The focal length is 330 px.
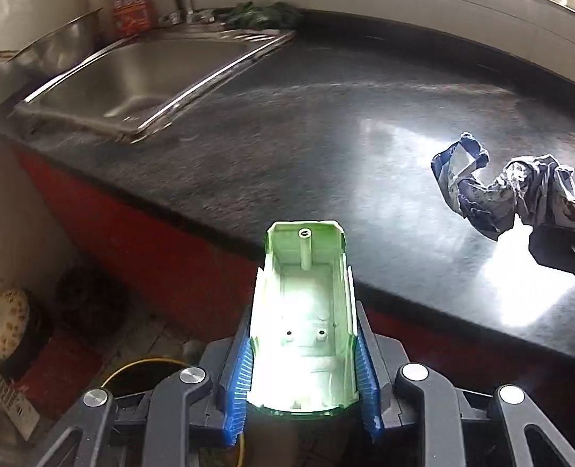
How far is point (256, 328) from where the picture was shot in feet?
0.334

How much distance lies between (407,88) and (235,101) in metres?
0.221

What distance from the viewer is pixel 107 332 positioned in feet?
3.100

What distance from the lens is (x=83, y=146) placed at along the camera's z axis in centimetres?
33.7

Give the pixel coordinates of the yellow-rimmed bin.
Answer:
(235, 465)

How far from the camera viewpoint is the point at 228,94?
0.381 metres

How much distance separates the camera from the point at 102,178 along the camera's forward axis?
29.1 cm

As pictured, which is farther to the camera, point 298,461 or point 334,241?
point 298,461

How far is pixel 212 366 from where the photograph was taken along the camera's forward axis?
0.086 meters

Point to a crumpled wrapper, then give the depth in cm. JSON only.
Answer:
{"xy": [500, 190], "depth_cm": 10.2}

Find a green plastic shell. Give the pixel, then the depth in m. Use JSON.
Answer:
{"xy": [305, 313], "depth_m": 0.113}

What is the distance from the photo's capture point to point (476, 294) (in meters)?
0.190

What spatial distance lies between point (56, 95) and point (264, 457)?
2.900 ft

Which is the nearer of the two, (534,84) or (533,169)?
(533,169)

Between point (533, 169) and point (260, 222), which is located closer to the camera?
point (533, 169)

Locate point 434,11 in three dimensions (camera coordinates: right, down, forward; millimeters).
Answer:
(259, -399, 442)

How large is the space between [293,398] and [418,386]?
0.123ft

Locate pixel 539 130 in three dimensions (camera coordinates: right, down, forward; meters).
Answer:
(0.332, -0.137, 0.320)

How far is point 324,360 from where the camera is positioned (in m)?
0.099

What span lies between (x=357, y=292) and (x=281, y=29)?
0.547 metres

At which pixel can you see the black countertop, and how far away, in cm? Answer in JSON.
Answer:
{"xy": [298, 126], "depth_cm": 32.0}
